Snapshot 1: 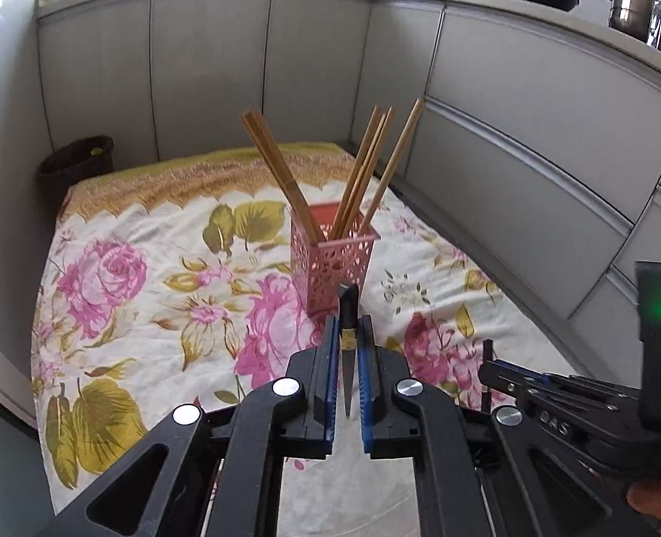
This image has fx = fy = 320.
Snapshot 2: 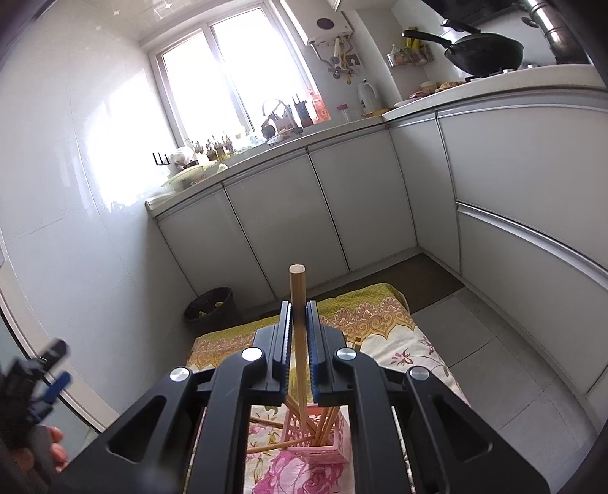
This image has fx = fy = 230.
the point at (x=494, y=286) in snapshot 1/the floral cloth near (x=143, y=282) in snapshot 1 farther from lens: the point at (x=494, y=286) in snapshot 1
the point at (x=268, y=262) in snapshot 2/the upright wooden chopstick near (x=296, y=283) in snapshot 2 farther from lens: the point at (x=268, y=262) in snapshot 2
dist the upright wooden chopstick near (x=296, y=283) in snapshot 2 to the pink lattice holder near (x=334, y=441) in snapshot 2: 24 cm
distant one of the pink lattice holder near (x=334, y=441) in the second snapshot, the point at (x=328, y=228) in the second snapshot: the point at (x=328, y=228) in the second snapshot
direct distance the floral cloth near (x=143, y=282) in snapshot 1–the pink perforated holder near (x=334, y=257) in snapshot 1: 25 cm
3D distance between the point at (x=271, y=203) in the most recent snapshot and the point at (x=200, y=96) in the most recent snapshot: 120 cm
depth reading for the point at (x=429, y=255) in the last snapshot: 110 cm
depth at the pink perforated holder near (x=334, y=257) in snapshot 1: 32 cm
